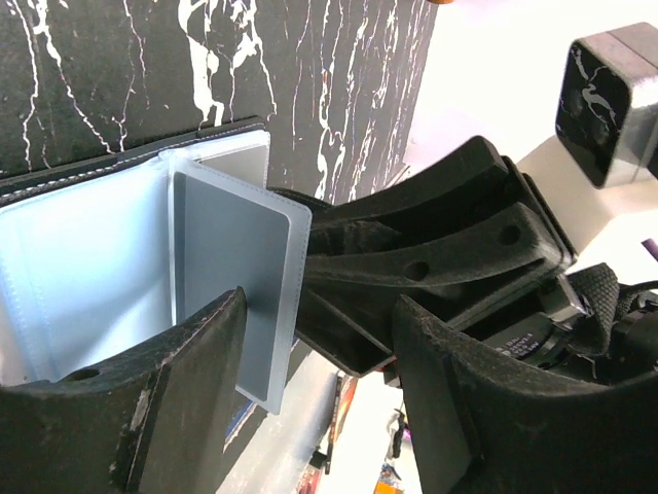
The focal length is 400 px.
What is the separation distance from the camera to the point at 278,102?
0.22 meters

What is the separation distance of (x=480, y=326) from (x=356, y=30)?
0.24 metres

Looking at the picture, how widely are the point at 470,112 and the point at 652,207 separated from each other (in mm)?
575

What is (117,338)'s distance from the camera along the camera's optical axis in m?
0.14

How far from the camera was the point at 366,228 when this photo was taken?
168 mm

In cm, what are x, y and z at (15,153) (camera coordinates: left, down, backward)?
(7.9, -2.5, -10.2)

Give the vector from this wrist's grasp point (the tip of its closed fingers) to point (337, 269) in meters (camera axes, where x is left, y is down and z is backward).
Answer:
(-0.008, -0.012, -0.001)

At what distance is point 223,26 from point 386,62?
0.916 feet

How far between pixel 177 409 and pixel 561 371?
0.18 meters

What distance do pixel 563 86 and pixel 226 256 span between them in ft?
0.46

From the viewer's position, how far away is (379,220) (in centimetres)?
16.9

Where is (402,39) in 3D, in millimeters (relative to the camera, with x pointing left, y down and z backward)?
(-87, -226, -430)

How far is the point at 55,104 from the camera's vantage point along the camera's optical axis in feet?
0.35

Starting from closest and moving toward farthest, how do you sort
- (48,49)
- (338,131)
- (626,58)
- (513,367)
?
(513,367)
(48,49)
(626,58)
(338,131)

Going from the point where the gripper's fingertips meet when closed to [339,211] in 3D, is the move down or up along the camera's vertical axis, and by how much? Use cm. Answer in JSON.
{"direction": "up", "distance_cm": 3.5}

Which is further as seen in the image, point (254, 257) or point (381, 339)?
point (381, 339)

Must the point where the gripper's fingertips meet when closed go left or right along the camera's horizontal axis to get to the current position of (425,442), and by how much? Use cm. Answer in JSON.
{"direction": "right", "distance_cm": 2.8}

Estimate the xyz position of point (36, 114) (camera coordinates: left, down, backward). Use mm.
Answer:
(75, -35, -104)

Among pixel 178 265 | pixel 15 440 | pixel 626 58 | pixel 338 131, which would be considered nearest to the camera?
pixel 15 440

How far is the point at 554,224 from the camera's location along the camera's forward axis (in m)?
0.15

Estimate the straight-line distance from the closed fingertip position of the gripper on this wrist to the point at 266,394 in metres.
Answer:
0.04

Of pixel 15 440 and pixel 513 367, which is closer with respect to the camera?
pixel 15 440

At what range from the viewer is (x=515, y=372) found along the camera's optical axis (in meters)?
0.08

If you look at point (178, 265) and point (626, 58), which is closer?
point (626, 58)

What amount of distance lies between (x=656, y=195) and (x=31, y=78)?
18.9 cm

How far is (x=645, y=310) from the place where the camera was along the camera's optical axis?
0.18m

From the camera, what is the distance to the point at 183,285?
16.3 centimetres
